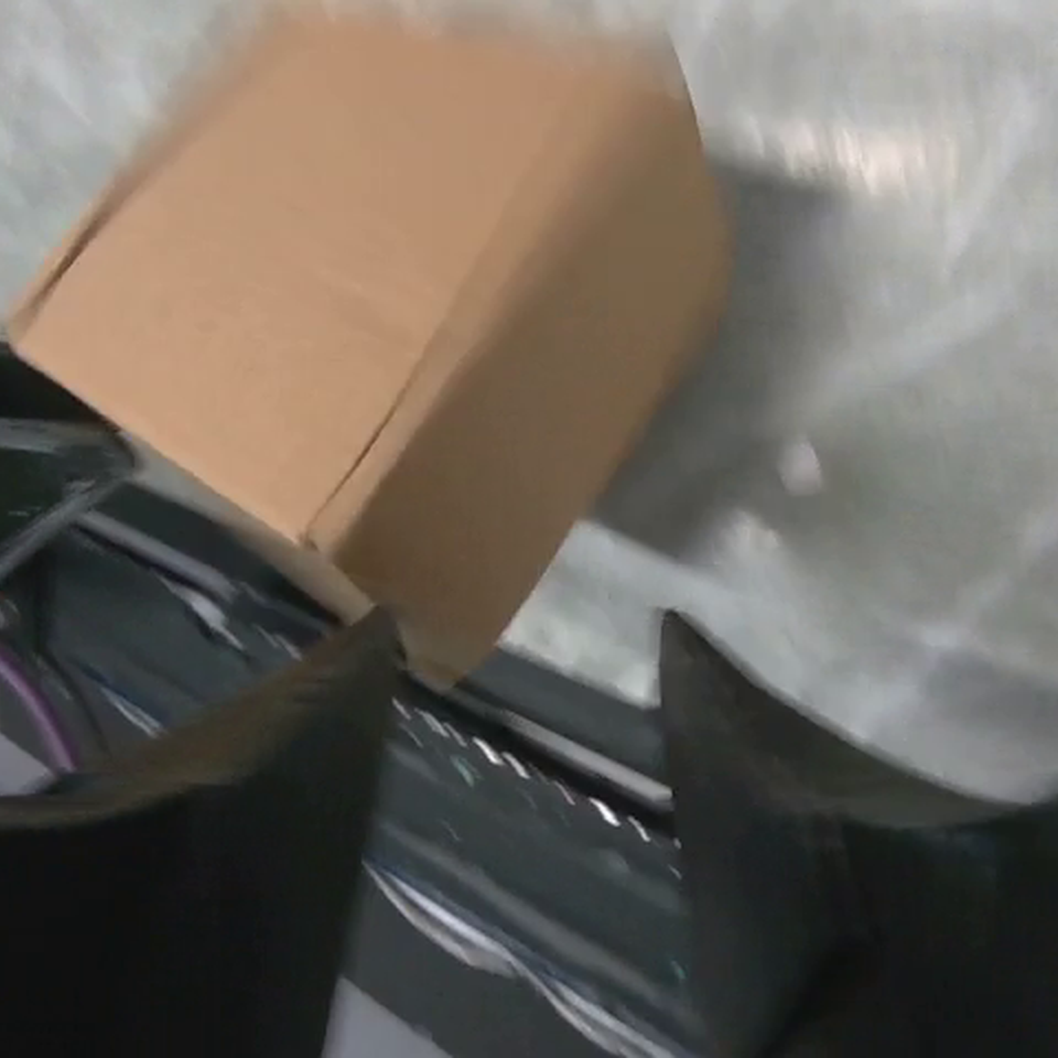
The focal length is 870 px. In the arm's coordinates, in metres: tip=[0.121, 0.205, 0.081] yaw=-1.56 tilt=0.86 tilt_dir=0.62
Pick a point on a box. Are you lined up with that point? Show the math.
Box: pixel (397, 287)
Going straight down, the gripper lands at: (711, 544)
Gap right in the picture: about -0.015 m
Gap up in the picture: about 0.058 m
Picture right, in the arm's axes = (cos(yaw), sin(yaw)) = (cos(-1.56), sin(-1.56)) = (0.011, -1.000)
Picture up, in the arm's axes = (-sin(yaw), cos(yaw)) = (1.000, 0.011)
Move = gap right * picture right + gap up * picture up = -0.015 * (0.011, -1.000) + 0.058 * (1.000, 0.011) = (0.058, 0.016) m
Goal = tip + move = (0.121, 0.205) + (0.058, 0.016) = (0.179, 0.221) m
Length of the move = sqrt(0.058^2 + 0.016^2) = 0.060 m
Lined up (within 0.02 m)? 0.060 >= 0.02, so no
